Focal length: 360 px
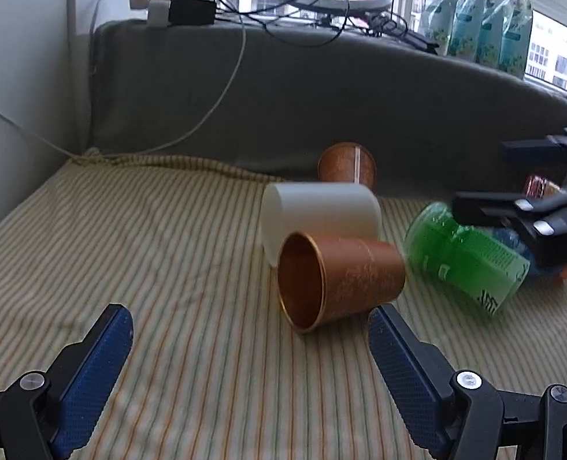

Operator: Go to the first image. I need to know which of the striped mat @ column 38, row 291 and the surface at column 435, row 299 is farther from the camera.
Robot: the surface at column 435, row 299
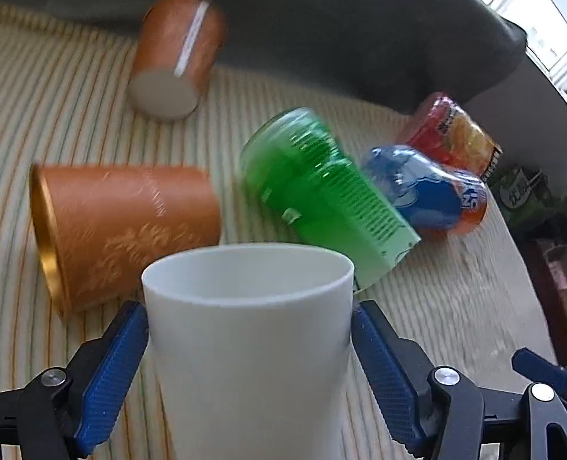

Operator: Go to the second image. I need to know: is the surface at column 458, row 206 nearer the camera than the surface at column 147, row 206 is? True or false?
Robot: false
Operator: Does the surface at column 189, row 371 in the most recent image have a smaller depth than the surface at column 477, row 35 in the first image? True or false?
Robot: true
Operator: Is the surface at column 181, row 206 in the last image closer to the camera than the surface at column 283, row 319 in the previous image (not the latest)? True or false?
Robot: true
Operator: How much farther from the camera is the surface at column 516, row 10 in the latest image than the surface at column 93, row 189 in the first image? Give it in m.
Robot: 0.686 m
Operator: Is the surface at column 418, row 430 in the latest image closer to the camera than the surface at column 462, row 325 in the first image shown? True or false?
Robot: true
